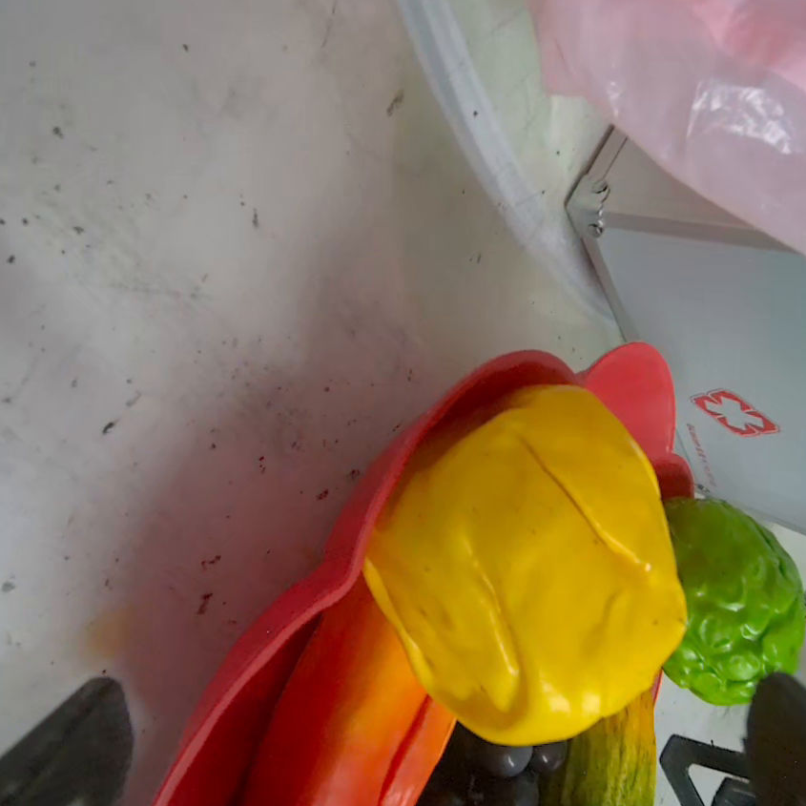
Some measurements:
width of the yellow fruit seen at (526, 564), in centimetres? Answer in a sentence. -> To fit around the yellow fruit seen at (526, 564), the fingers should spread 6.6 cm.
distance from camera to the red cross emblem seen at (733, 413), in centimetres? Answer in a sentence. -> The red cross emblem seen at (733, 413) has a depth from the camera of 29.3 cm.
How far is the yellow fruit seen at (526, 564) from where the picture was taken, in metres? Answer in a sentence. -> Relative to the camera, the yellow fruit seen at (526, 564) sits at a depth of 0.129 m.
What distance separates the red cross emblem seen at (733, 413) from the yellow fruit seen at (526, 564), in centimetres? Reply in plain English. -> Straight-line distance, the red cross emblem seen at (733, 413) to the yellow fruit seen at (526, 564): 20.1 cm.
